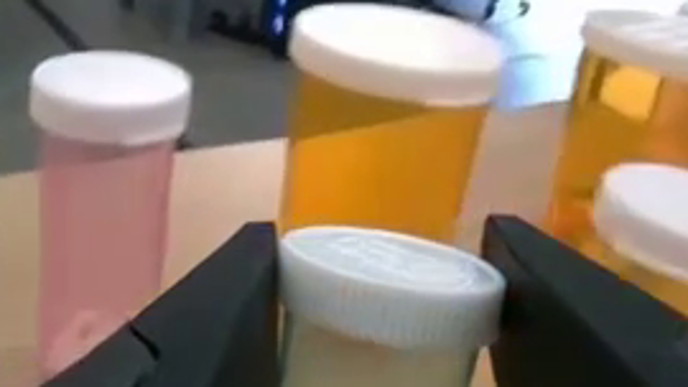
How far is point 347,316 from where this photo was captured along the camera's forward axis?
94mm

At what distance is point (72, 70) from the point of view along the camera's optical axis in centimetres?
14.1

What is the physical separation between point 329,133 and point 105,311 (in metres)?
0.06

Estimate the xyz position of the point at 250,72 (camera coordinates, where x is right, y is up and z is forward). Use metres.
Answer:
(-0.373, 0.480, 3.225)

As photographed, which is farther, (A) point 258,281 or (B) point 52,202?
(B) point 52,202

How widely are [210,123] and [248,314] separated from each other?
8.880 ft

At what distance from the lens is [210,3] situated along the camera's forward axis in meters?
3.52

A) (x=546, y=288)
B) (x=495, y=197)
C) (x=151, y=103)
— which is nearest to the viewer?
(x=546, y=288)

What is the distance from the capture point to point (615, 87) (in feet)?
0.69

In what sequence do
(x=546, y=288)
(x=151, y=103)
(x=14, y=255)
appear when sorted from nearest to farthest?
(x=546, y=288) < (x=151, y=103) < (x=14, y=255)

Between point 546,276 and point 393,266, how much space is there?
18 millimetres

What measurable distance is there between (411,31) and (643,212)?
0.226 ft

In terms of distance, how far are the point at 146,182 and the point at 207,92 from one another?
289.0 centimetres

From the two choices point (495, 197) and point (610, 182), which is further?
point (495, 197)

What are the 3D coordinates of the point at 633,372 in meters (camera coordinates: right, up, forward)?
(0.023, -0.014, 0.069)

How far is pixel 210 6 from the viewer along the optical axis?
3527 millimetres

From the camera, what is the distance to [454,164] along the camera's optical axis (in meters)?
0.17

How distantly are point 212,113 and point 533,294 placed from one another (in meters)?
2.78

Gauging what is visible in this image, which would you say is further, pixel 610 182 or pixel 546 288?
pixel 610 182

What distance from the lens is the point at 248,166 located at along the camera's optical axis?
0.836 ft

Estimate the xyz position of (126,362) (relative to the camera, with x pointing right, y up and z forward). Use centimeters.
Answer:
(-1.8, -1.4, 6.9)

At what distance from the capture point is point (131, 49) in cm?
324.3

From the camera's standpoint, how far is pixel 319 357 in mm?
98
